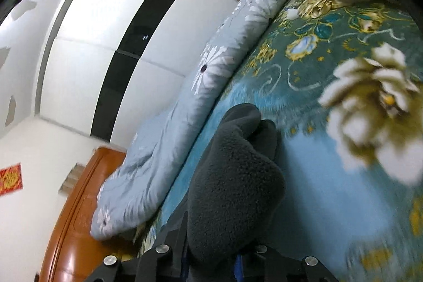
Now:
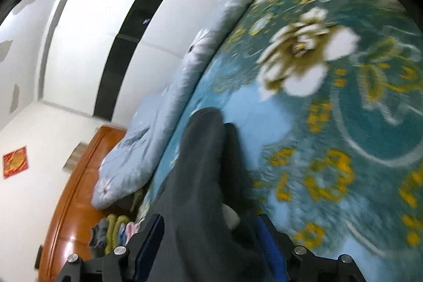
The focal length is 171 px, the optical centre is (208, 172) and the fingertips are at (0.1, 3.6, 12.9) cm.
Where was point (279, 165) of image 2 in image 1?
[373, 269]
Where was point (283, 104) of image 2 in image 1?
[379, 187]
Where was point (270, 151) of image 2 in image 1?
[362, 248]
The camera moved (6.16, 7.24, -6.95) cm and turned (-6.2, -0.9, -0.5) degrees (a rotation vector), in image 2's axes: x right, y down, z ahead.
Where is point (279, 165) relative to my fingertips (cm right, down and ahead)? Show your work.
Match in image 1: (373, 269)
Lens distortion: too large to triangulate
Depth: about 13.9 cm
Right of the camera: about 6.1 cm
Down from the camera: about -0.6 cm
From the fingertips = (right, down, depth) - fingertips = (6.1, -0.6, 13.9) - (0.1, 3.6, 12.9) = (6.0, -4.2, 1.0) cm
Between the fingers? no
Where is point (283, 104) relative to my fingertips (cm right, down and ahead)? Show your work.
Match in image 1: (379, 187)
Lens distortion: too large to triangulate
Depth: about 14.9 cm
Right of the camera: about 7.5 cm
Down from the camera: about -6.8 cm
From the fingertips = (right, down, depth) - fingertips = (7.5, -6.8, 14.9) - (0.1, 3.6, 12.9) = (7.4, -10.4, 2.0) cm
Between the fingers? no
